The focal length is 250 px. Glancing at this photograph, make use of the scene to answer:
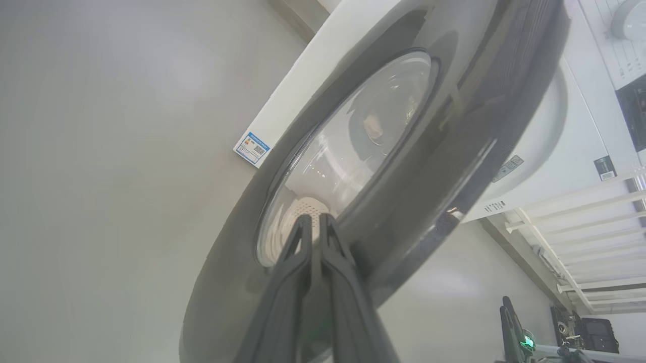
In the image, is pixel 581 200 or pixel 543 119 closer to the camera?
pixel 543 119

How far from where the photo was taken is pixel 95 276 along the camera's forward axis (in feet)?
1.520

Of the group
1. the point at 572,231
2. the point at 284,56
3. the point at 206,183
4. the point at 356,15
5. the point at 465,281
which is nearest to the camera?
the point at 356,15

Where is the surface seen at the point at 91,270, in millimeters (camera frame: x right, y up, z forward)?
(-464, -149, 463)

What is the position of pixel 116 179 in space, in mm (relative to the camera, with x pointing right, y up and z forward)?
(-483, 38, 550)

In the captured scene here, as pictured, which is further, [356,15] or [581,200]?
[581,200]

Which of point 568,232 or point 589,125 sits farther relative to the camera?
point 568,232

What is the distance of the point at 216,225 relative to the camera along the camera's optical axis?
2.134 feet

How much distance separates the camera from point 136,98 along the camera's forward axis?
640 mm

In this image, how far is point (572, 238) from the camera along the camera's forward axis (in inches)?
70.34

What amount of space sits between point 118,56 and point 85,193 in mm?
414

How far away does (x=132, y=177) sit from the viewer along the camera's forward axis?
1.872 feet

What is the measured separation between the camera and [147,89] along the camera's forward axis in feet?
2.186

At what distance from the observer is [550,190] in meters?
0.527

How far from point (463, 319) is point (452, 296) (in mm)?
120

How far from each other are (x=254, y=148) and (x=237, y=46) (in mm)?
528

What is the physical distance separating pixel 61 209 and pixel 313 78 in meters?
0.573

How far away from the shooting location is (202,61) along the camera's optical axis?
81.2cm

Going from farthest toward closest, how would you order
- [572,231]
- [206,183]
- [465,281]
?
[572,231] → [465,281] → [206,183]

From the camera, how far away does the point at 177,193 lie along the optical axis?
621 millimetres

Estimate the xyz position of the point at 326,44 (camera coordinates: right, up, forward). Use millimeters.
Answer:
(2, 268, 428)

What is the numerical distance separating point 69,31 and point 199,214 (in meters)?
0.599

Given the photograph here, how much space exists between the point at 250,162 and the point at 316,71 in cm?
37.7
